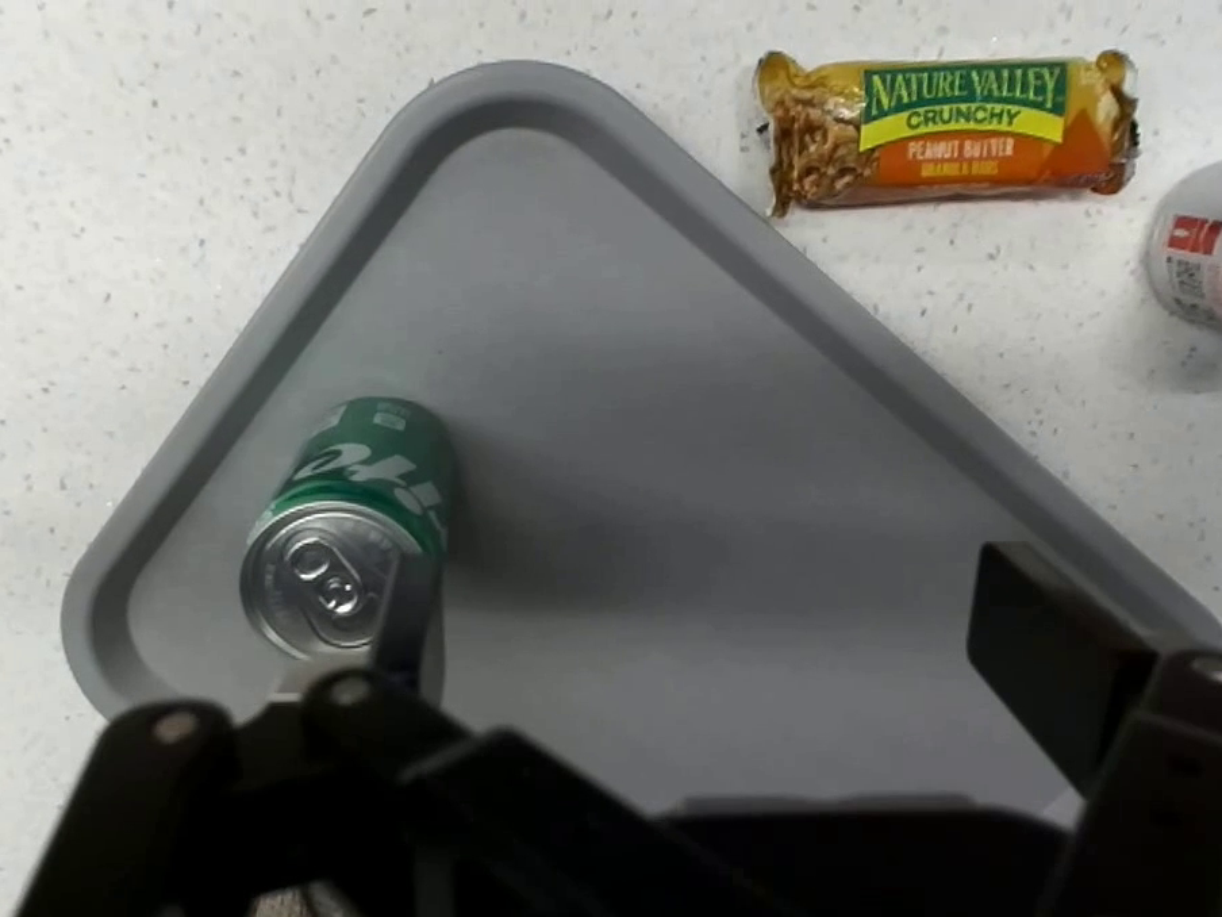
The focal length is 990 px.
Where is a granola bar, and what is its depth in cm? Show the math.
Position in the image: (948, 133)
Edge pixels: (772, 134), (1134, 111)
Size in the image = √((1134 - 772)² + (134 - 111)²) = 363 px
Physical size ≈ 11.8 cm
Distance = focal length × physical size / size in the image = 990 × 11.8 / 363 = 32.2 cm
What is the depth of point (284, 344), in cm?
34.5
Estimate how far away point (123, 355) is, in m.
0.352
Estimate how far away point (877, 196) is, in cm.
32.9
